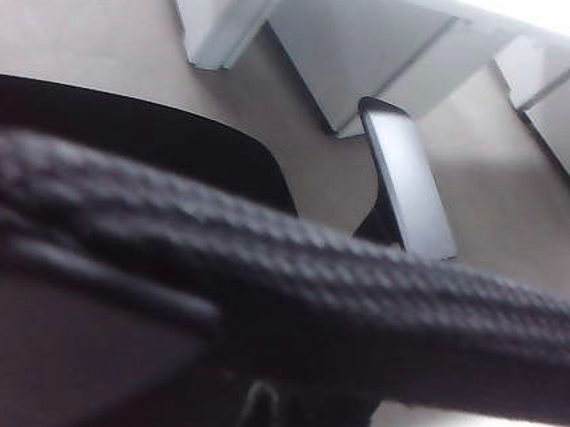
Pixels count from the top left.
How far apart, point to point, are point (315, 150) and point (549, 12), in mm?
approx 858 mm

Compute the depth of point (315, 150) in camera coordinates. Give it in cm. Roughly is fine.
167 cm or so.

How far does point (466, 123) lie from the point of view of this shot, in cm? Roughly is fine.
231 cm.

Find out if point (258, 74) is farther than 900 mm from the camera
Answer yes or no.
Yes

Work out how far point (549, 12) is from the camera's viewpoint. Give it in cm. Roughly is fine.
89 cm or so.

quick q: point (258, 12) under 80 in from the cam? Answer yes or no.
Yes

